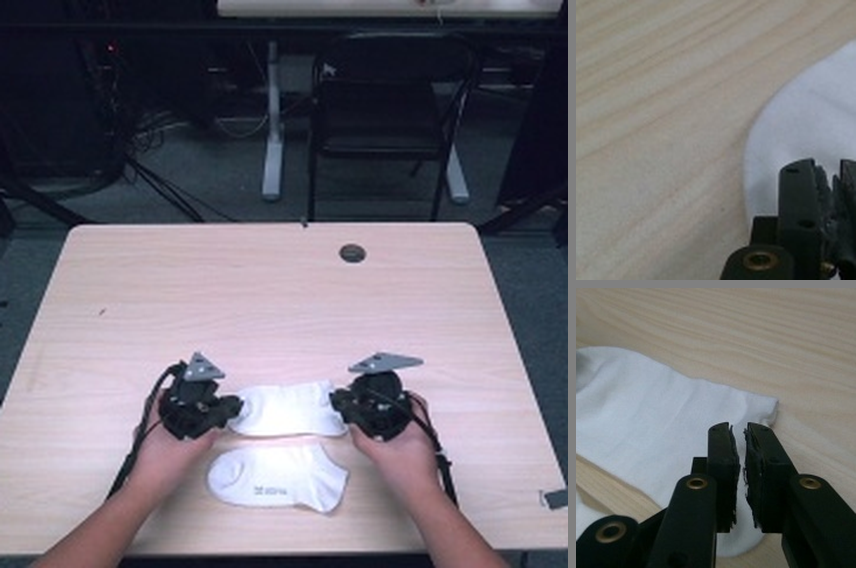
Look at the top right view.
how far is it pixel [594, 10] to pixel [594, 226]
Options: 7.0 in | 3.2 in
3.2 in
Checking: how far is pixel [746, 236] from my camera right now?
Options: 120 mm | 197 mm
120 mm
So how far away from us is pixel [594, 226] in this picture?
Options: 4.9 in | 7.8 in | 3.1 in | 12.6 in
4.9 in
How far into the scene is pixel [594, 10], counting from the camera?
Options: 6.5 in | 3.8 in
6.5 in
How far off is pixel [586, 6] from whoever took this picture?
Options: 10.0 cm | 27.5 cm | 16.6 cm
16.6 cm
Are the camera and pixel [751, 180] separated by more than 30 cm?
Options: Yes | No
No
